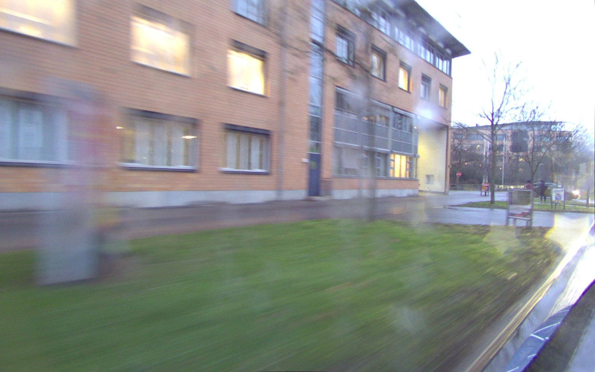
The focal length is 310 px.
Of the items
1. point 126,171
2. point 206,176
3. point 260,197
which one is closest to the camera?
point 126,171

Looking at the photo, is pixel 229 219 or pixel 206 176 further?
pixel 206 176

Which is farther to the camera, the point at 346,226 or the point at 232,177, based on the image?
the point at 232,177

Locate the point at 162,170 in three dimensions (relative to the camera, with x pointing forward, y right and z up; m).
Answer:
(11.37, -4.85, 0.42)

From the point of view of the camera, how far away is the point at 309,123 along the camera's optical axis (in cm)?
1824

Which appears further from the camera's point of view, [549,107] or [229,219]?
[549,107]

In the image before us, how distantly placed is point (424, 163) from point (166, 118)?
1076 inches

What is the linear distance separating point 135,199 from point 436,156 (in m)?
28.5

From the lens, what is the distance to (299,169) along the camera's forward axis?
1615cm

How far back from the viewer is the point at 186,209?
10636mm

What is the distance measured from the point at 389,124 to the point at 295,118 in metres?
9.59

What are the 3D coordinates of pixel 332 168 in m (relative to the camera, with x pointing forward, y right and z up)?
(17.99, 2.28, 0.79)

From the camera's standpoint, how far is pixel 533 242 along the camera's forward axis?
7.20 meters

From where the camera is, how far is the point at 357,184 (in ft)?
64.6

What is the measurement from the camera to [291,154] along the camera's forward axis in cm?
1574

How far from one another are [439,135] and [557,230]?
23654 mm

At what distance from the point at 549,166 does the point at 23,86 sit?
2187 inches

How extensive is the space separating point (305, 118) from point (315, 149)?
1843mm

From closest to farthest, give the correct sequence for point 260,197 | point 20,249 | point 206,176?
point 20,249, point 206,176, point 260,197

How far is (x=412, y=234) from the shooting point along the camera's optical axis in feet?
25.1

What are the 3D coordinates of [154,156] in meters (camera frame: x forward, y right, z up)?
(11.81, -5.33, 0.98)

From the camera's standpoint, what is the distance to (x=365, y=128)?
806 inches

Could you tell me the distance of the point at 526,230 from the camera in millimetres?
9013
